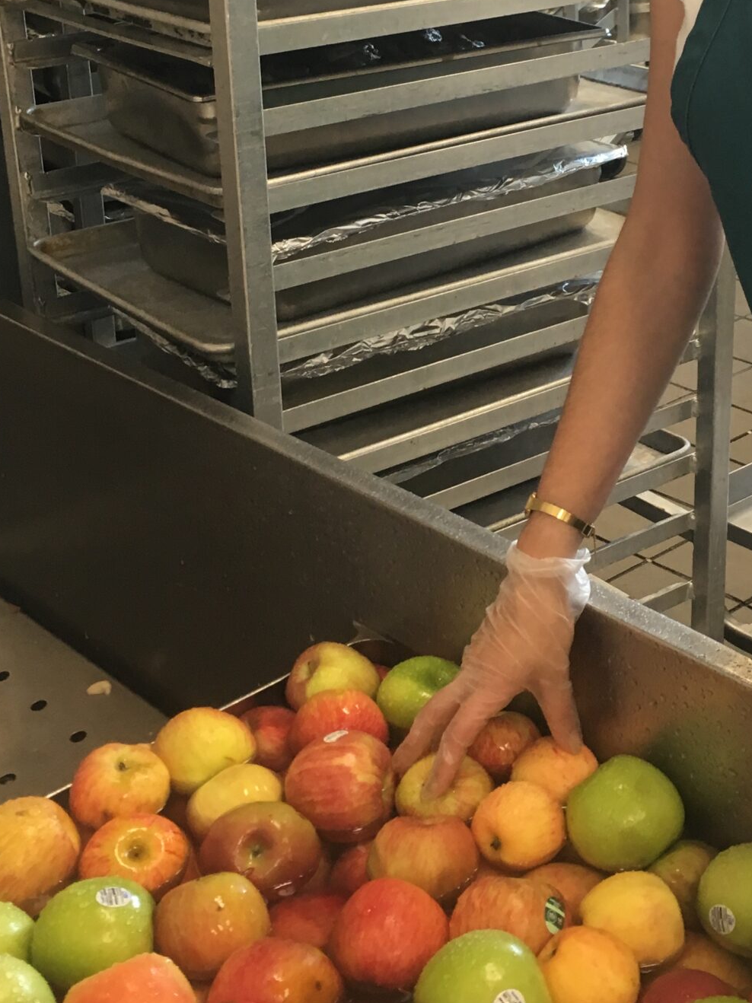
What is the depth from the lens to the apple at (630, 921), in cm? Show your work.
Edge pixels: (597, 883), (682, 946)
True size parallel to the image plane ≈ 8.0 cm
Apparent size = √((682 - 597)² + (946 - 883)²) = 106 px
Focal length ≈ 1520 px
Depth = focal length · true size / apparent size = 1520 · 8.0 / 106 = 114.7 cm
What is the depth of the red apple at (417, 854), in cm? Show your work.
Edge pixels: (368, 859), (479, 859)
True size parallel to the image plane ≈ 8.9 cm
Apparent size = 479 - 368 = 111 px
Depth = focal length · true size / apparent size = 1520 · 8.9 / 111 = 121.9 cm
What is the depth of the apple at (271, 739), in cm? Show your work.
Edge pixels: (278, 706), (278, 774)
True size parallel to the image plane ≈ 6.2 cm
Apparent size = 774 - 706 = 68 px
Depth = focal length · true size / apparent size = 1520 · 6.2 / 68 = 138.6 cm
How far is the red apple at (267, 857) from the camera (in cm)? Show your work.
Edge pixels: (198, 851), (321, 851)
True size parallel to the image plane ≈ 10.1 cm
Apparent size = 321 - 198 = 123 px
Depth = focal length · true size / apparent size = 1520 · 10.1 / 123 = 124.8 cm
